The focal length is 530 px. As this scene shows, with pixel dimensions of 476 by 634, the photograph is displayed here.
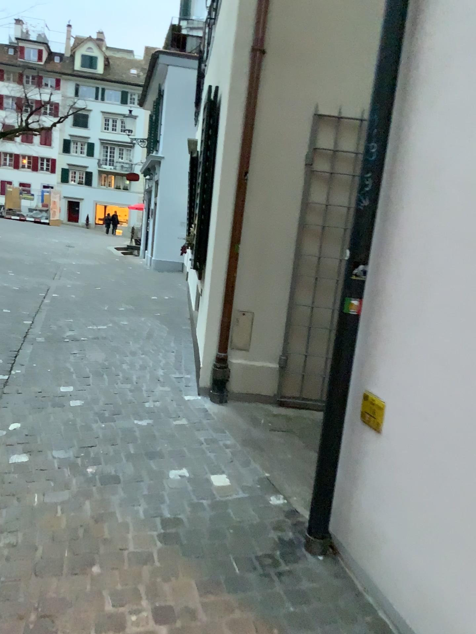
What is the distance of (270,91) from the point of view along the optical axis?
12.0 ft

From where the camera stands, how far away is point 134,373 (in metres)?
4.31

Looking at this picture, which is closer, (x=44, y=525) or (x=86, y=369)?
(x=44, y=525)

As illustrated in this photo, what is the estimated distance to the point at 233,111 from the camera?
3602 mm

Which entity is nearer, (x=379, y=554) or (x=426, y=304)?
(x=426, y=304)

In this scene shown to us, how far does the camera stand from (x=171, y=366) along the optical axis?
4609 millimetres

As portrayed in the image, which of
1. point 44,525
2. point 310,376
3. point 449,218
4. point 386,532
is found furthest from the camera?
point 310,376

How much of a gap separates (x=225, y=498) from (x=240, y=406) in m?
1.37

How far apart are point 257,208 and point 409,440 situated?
2363 millimetres

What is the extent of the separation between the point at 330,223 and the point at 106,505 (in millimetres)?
2415

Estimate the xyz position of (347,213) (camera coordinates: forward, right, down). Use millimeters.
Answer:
(3709, 777, -686)

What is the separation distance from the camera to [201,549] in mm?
2117

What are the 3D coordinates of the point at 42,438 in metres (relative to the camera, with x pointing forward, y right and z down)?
(3.02, -1.12, 0.74)

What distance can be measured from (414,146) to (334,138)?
6.31ft

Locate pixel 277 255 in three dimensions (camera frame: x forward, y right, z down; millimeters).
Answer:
(3838, 297, -402)

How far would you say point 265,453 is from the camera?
3.11 m

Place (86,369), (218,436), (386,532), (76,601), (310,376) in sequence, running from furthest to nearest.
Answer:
(86,369) > (310,376) > (218,436) > (386,532) > (76,601)

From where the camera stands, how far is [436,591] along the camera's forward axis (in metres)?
1.61

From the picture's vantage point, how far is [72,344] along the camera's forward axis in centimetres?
497

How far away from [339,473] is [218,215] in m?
2.16

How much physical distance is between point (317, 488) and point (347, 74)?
9.13 ft

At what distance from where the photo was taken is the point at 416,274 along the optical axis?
1.80 meters

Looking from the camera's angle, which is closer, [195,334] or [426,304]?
[426,304]
